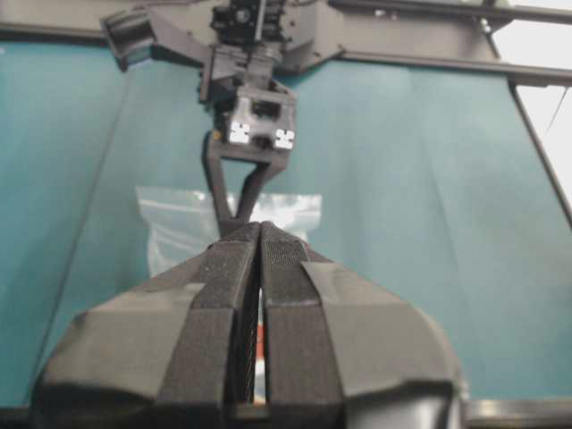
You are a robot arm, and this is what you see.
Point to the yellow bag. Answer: I can't answer that: there isn't a yellow bag in the photo.
From the camera's point of view, is the bag at pixel column 180, row 224 more than 30 in away? Answer: no
What's the depth to point column 76, row 123? (Unit: inches) Tell me briefly. Answer: I'd estimate 22.2 in.
